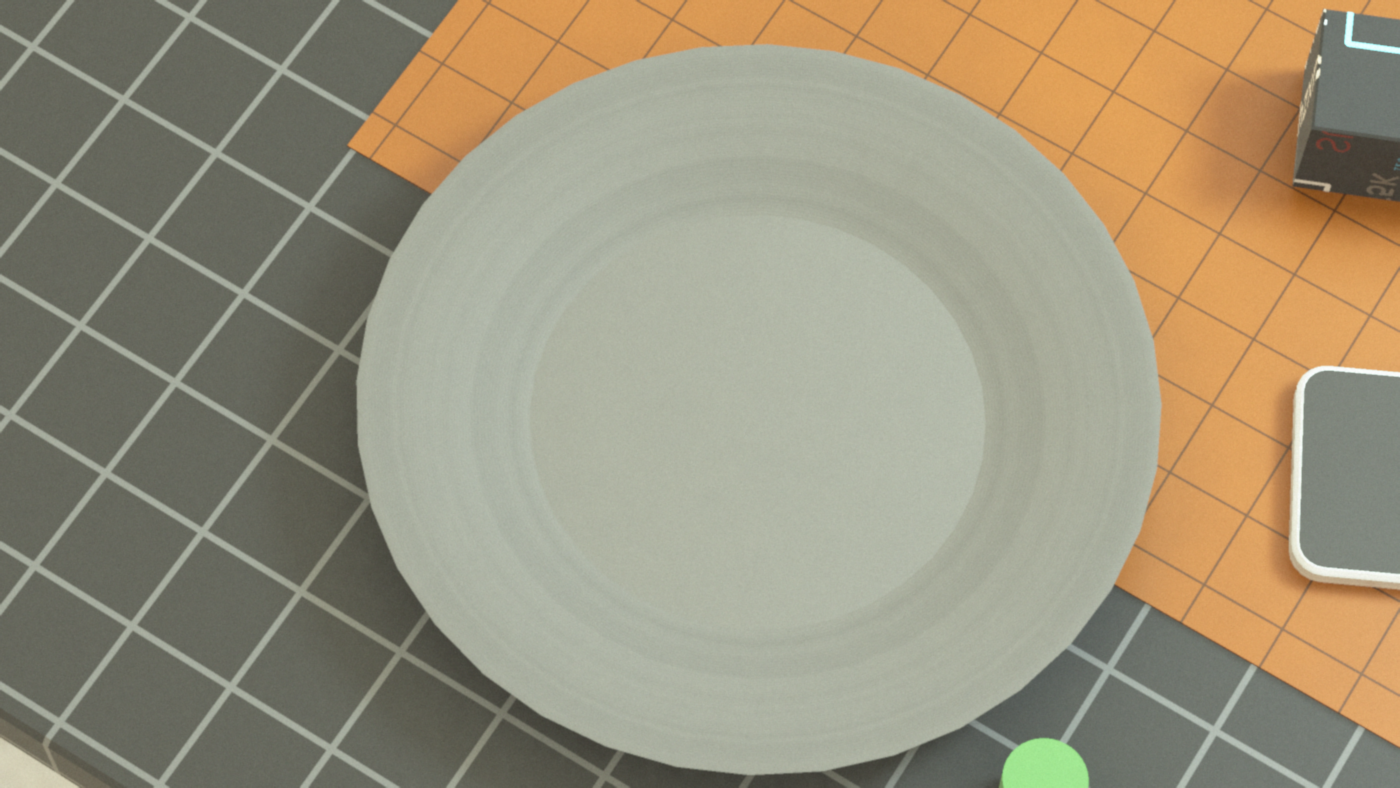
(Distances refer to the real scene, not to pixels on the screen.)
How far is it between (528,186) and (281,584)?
14.6 centimetres

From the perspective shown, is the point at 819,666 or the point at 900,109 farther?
the point at 900,109

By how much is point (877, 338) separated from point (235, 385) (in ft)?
0.645

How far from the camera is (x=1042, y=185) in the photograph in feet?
3.672

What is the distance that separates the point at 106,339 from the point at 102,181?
55 millimetres

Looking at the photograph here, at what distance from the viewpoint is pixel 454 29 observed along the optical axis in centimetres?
116.4

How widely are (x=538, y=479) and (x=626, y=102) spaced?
0.125m

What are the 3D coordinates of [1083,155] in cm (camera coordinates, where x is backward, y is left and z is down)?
(-114.7, -12.1, -7.5)

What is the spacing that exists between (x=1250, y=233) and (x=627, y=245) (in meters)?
0.194

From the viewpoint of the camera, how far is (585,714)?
104.5 cm

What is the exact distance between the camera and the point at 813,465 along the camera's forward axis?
3.597 feet

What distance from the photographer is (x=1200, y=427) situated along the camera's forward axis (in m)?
1.107

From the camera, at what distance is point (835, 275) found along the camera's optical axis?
112.3 centimetres

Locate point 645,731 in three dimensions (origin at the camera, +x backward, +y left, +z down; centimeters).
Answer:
(-104.4, 1.6, 9.7)

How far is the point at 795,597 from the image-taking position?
1.078 m

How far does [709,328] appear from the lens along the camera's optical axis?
111.5 centimetres

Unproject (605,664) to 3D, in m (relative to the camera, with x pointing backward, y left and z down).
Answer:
(-1.059, 0.027, 0.079)

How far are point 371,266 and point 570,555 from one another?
118 millimetres

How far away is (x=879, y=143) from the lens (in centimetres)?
113.2
